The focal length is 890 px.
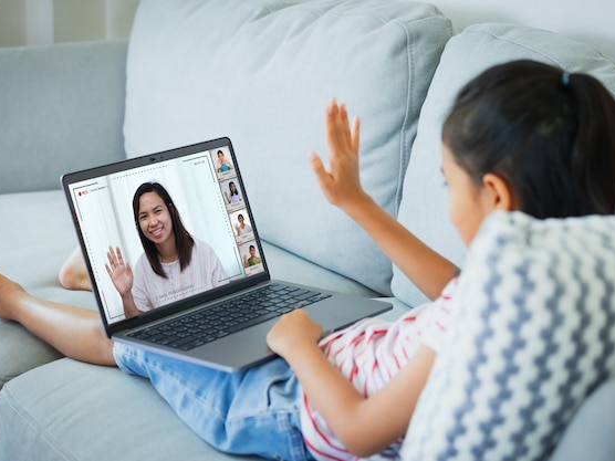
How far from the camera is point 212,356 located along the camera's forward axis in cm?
118

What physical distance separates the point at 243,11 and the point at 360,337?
3.35 ft

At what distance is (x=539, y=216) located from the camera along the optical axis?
0.91 metres

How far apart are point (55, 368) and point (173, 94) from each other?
32.0 inches

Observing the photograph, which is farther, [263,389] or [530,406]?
[263,389]

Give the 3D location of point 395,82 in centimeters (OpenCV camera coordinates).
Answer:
(16, -26, 158)

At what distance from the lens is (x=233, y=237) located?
4.82 ft

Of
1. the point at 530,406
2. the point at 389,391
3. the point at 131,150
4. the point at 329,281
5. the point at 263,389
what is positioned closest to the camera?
the point at 530,406

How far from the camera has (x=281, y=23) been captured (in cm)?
185

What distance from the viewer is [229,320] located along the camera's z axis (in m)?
1.32

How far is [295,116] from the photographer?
1703mm

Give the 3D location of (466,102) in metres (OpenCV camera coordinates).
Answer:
(0.17, -0.14, 0.95)

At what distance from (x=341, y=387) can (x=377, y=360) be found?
8 cm

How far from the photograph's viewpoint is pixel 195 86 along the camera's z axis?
1.94 metres

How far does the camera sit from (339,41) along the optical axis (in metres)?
1.67

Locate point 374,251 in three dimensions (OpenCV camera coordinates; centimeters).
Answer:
(12, 4, 162)

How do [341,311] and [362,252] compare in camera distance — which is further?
[362,252]

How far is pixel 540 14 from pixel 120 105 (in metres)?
1.07

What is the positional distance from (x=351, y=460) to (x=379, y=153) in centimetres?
66

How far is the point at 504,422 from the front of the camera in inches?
31.0

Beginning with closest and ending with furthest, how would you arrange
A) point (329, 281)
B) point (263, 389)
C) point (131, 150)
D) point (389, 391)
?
1. point (389, 391)
2. point (263, 389)
3. point (329, 281)
4. point (131, 150)

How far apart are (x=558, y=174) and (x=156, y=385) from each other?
67cm
